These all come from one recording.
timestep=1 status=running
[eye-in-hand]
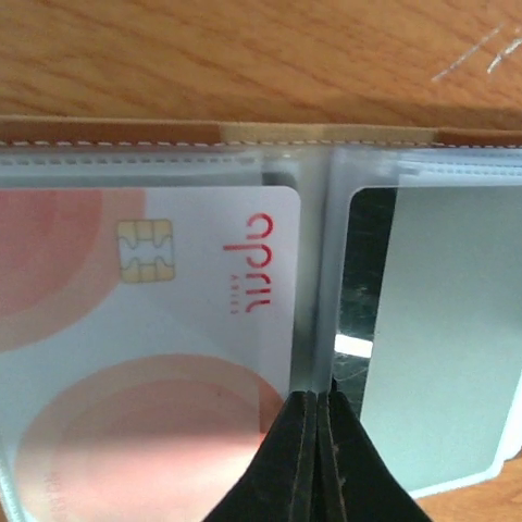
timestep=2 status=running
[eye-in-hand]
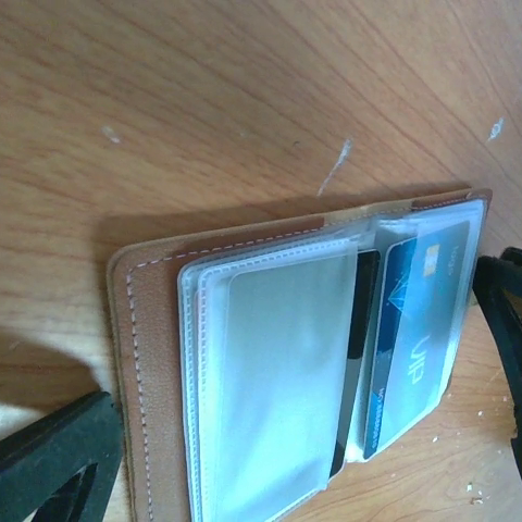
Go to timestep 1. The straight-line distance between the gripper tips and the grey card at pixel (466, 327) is 0.040 metres.
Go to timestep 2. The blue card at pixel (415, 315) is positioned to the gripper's right.
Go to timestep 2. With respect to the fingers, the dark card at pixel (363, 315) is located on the right.
